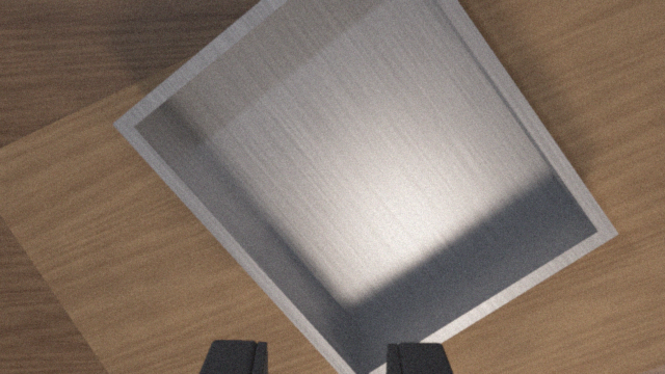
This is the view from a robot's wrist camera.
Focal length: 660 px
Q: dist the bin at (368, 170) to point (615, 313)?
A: 6.7 inches
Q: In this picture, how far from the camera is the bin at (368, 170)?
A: 14.0 inches
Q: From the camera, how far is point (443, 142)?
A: 13.7 inches
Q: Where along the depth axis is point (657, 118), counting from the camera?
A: 13.5 inches
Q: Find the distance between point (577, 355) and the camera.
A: 15.5 inches
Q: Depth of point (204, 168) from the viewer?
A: 13.3 inches
